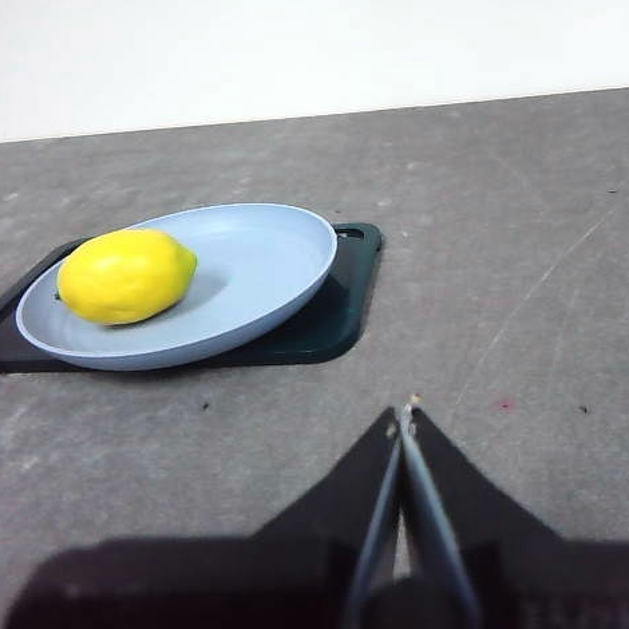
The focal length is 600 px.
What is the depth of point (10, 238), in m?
0.55
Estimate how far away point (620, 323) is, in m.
0.34
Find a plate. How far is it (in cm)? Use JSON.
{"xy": [265, 254], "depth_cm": 43.6}
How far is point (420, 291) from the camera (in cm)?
39.8
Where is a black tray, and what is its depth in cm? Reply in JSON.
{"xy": [325, 328], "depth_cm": 36.3}
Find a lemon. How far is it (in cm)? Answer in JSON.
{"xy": [126, 275], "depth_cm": 35.4}
